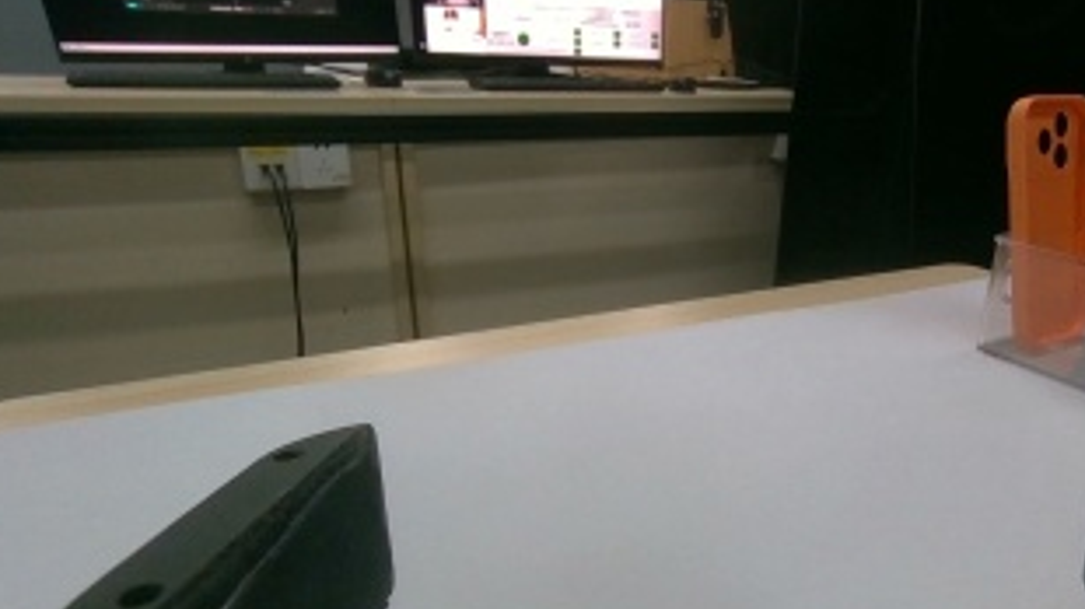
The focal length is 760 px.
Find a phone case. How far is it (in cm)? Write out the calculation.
Position in the image: (1051, 120)
Opposite edges: (1050, 96), (1050, 344)
Span in the image = 344 - 96 = 248 px
Real span ≈ 14.8 cm
Depth = focal length · real span / span in the image = 760 · 14.8 / 248 = 45.4 cm
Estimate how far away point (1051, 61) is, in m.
1.163
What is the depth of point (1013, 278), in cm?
45.1
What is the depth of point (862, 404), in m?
0.400
